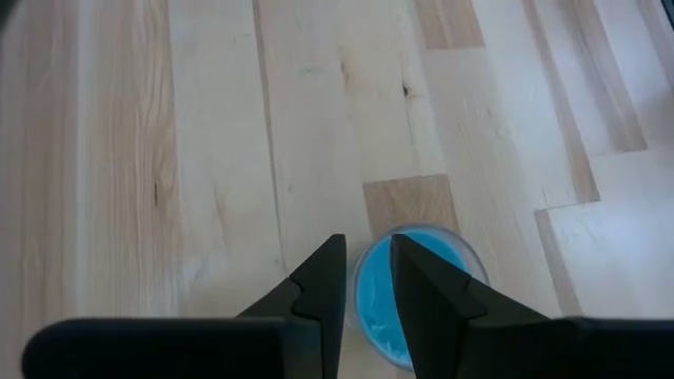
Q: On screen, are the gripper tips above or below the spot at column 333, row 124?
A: Below.
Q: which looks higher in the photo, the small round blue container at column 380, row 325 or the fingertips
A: The fingertips.
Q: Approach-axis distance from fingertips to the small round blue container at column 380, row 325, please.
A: 6 mm.
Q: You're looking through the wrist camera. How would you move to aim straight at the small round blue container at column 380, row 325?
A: 5 mm right, then 35 mm down.
